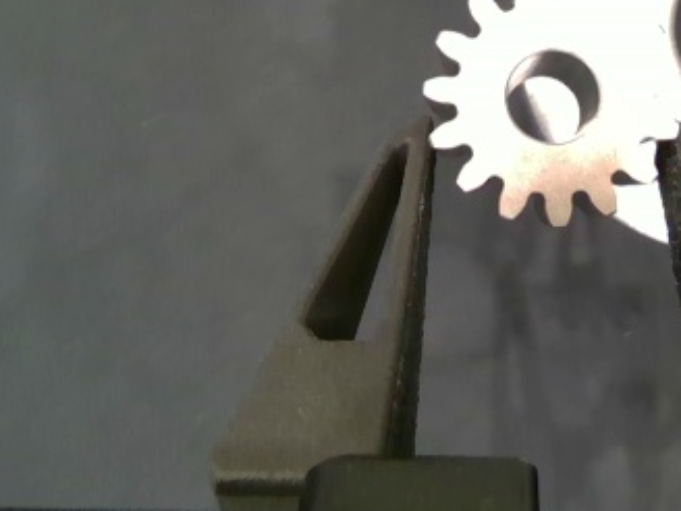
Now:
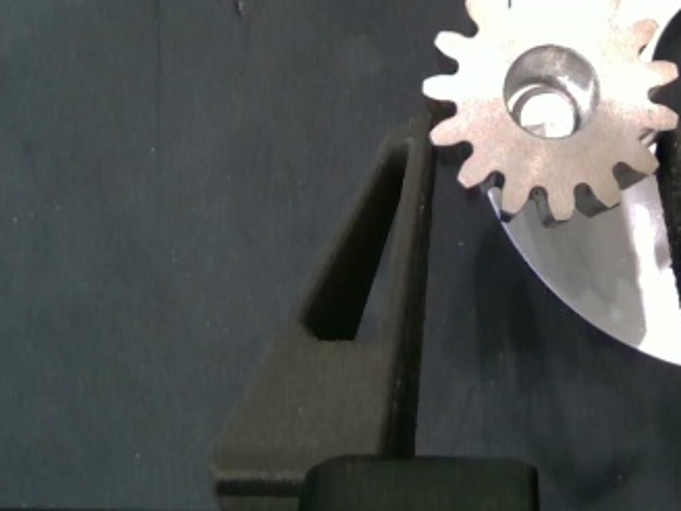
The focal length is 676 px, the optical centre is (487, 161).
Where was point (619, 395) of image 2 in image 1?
[630, 269]
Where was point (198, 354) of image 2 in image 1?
[304, 232]
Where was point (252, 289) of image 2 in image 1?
[348, 182]
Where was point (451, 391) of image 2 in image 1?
[503, 264]
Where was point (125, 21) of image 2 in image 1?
out of view
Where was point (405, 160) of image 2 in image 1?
on the gripper
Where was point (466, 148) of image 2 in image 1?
on the gripper
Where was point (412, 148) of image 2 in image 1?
on the gripper
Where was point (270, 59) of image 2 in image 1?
out of view
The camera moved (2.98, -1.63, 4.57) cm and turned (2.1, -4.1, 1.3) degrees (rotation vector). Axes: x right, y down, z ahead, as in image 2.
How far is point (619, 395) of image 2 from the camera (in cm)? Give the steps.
Same point in image 1: (630, 269)
Lens distortion: small
With the camera's turn undone = (630, 269) rotated by (-2.1, 4.1, -1.3) degrees = (685, 293)
Parallax in y = 293 - 395 = -102 px
Pixels from centre = 293 - 161 = 132 px
Depth = (focal length · move down - pixels from centre · move ahead) / parallax = (676 · (-1.63) - 132 · 4.57) / (-102) = (-1101.88 - 603.24) / (-102) = -1705.12 / (-102) = 16.7 cm
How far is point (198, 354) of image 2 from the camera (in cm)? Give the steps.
Same point in image 1: (304, 232)
Lens distortion: small
With the camera's turn undone = (304, 232) rotated by (-2.1, 4.1, -1.3) degrees = (356, 259)
Parallax in x = 356 - 198 = 158 px
Pixels from centre = 356 - 487 = -131 px
Depth = (focal length · move right - pixels from centre · move ahead) / parallax = (676 · 2.98 - (-131) · 4.57) / 158 = (2014.48 - (-598.67)) / 158 = 2613.15 / 158 = 16.5 cm
